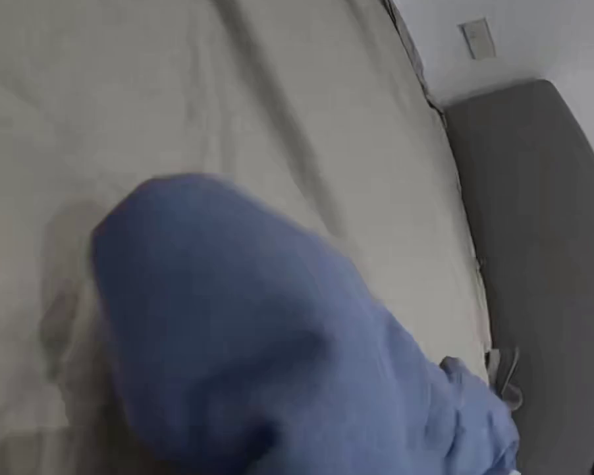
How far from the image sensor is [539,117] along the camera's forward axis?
3.870ft

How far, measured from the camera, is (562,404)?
2.348 ft

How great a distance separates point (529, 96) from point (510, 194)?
0.501 metres

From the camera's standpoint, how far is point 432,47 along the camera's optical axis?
1.237 m

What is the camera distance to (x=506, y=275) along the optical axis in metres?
0.984

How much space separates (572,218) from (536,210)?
0.122m

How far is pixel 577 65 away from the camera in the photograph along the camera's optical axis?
1.125m

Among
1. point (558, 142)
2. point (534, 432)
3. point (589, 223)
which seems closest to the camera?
point (534, 432)

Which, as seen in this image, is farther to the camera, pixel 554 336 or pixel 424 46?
pixel 424 46

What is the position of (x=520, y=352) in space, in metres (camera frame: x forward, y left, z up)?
(0.852, -0.602, -0.294)

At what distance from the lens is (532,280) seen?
927 millimetres

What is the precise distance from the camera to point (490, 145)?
1248 mm

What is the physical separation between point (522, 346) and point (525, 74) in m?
1.076

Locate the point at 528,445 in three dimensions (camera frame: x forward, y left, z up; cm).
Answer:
(71.3, -58.1, -50.5)

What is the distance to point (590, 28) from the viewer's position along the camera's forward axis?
0.976 meters

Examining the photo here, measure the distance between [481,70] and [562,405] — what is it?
122.3 centimetres

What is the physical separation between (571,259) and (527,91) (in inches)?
30.40

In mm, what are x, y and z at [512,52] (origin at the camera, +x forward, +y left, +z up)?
(1171, -784, 740)

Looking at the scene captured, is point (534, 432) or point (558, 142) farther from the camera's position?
point (558, 142)

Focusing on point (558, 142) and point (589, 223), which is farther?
point (558, 142)

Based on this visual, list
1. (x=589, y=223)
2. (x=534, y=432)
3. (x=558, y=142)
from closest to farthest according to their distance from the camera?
(x=534, y=432), (x=589, y=223), (x=558, y=142)

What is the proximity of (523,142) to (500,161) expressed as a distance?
121 mm

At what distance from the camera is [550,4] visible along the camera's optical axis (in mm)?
962
